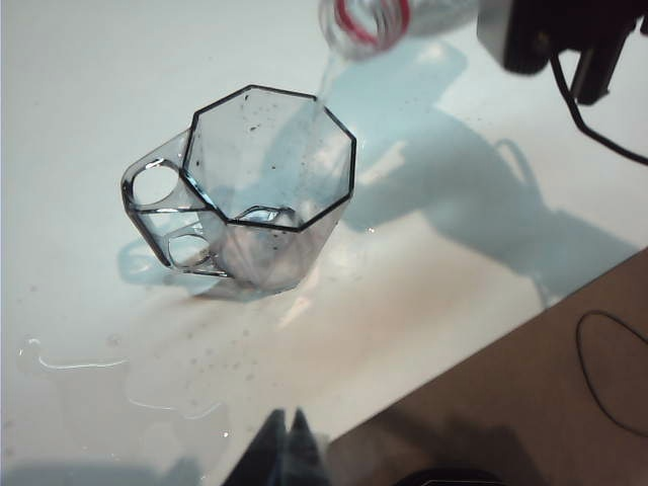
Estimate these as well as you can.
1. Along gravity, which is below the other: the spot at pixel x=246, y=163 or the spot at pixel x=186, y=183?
the spot at pixel x=246, y=163
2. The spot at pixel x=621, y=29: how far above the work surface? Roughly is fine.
15 cm
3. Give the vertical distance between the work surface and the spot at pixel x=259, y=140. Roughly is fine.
7 cm
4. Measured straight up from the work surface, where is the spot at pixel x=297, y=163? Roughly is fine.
5 cm
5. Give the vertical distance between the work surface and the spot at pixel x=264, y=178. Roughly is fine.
3 cm
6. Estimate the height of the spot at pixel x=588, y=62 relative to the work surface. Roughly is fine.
13 cm
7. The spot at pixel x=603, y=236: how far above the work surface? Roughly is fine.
0 cm
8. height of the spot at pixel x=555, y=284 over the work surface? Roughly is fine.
0 cm
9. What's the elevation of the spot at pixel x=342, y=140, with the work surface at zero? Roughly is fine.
10 cm
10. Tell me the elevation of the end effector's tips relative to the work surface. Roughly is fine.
17 cm
